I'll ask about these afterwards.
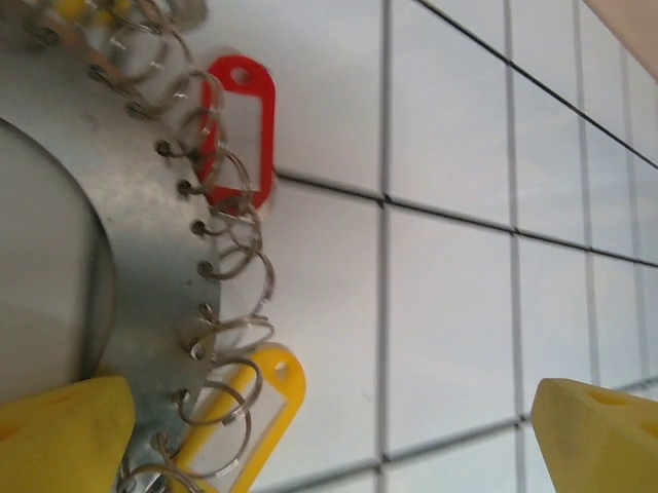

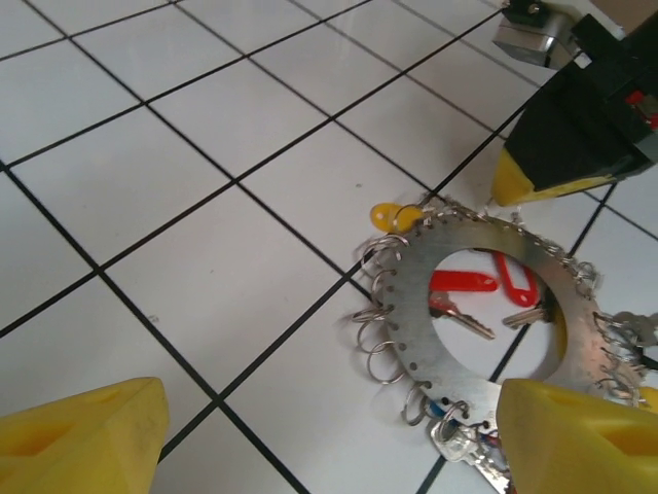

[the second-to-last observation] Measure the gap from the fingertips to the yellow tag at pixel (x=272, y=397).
Around 3.9 cm.
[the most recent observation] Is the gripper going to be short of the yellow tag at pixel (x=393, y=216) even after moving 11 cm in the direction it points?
Yes.
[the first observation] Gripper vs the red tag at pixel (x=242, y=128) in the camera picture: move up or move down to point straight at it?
Up.
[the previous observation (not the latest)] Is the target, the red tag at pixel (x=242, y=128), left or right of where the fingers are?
Left.
